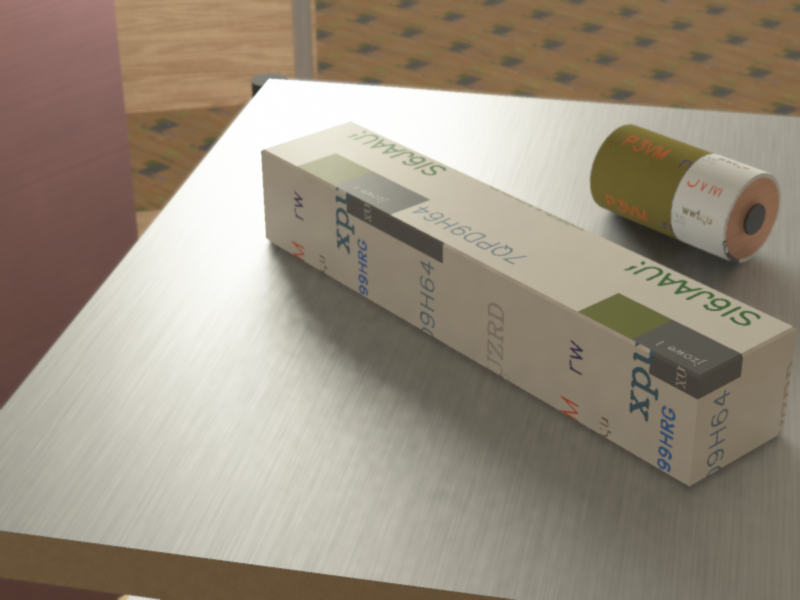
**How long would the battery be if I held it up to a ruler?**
Around 6.8 centimetres, longest side.

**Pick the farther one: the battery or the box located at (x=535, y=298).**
The battery.

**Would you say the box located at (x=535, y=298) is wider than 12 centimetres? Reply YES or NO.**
NO.

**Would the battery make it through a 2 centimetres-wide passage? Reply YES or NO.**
NO.

